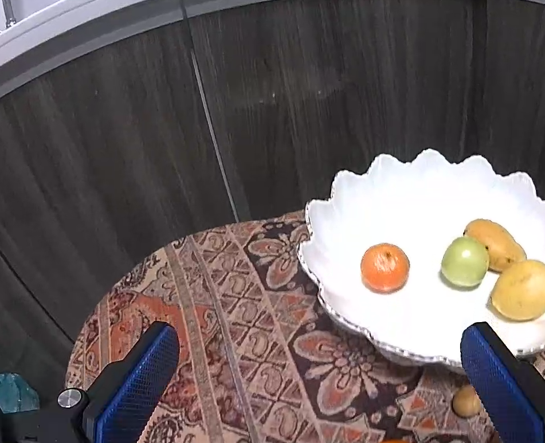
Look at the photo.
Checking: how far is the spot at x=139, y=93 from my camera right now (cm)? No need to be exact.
40 cm
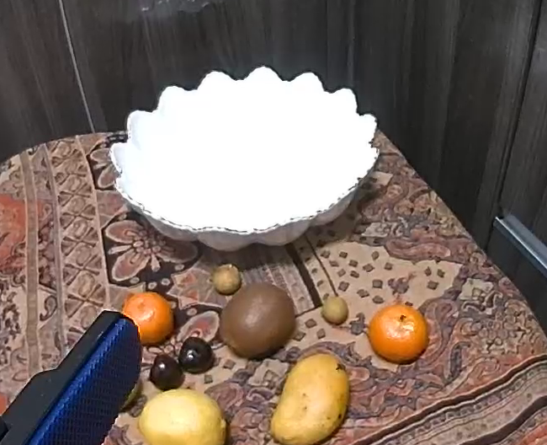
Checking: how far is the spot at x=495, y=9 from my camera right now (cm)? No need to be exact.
47 cm
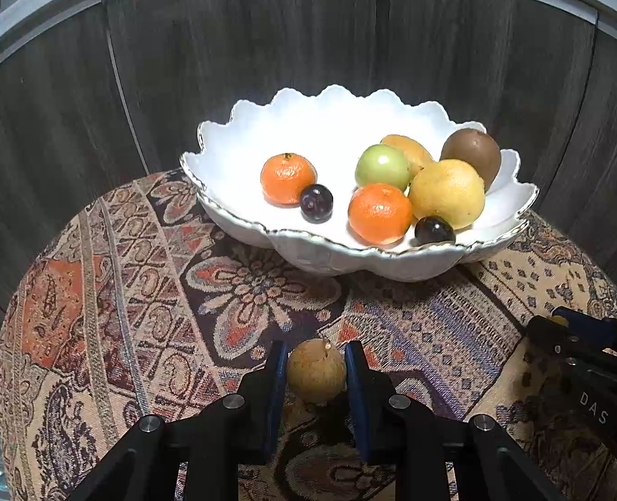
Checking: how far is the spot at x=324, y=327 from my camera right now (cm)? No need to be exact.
17 cm
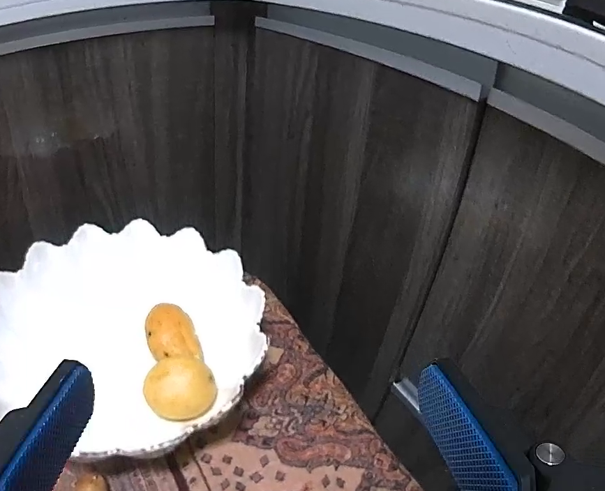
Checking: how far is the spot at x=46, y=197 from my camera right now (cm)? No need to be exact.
51 cm
